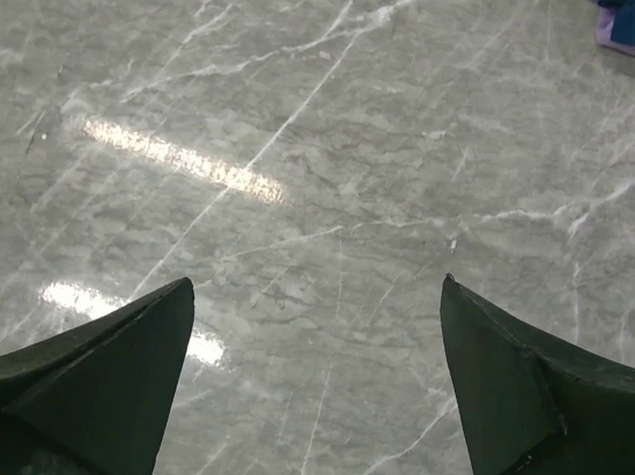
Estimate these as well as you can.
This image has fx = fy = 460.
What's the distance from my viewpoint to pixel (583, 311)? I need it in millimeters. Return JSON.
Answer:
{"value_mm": 322}
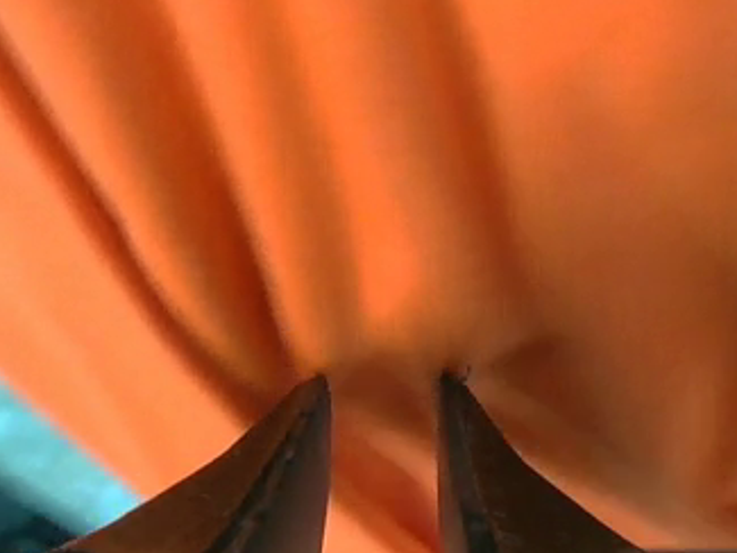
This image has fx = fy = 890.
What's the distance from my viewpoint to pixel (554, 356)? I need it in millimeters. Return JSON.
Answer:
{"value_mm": 132}
